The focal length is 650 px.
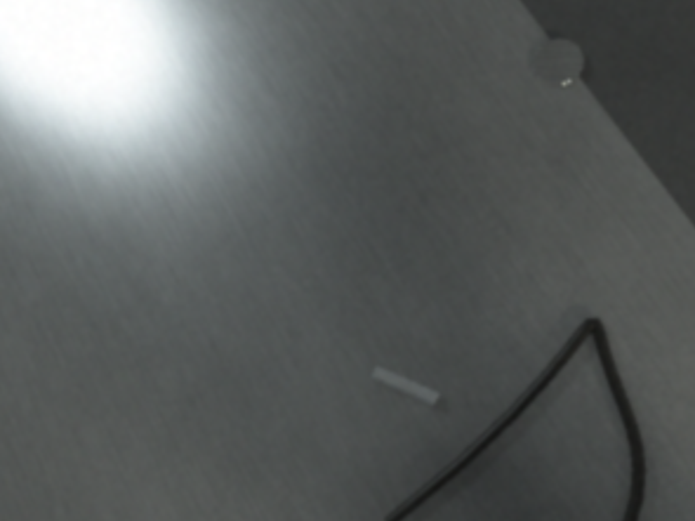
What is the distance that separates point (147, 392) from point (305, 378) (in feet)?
0.268

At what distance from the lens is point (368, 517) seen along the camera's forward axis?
292 millimetres

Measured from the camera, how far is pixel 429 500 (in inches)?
11.35

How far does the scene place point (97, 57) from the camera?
37.6 cm

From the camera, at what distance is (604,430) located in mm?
281

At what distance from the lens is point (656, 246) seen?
0.295 metres

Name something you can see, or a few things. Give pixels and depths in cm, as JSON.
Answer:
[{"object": "coin", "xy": [559, 62], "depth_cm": 32.2}]

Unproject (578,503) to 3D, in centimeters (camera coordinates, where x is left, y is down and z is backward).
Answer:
(-10.1, 10.6, -27.6)

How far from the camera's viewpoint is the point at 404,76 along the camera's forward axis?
33.8cm

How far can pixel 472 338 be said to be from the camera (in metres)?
0.301

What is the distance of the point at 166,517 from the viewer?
1.017ft

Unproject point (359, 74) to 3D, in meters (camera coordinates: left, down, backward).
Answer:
(-0.006, -0.094, -0.343)
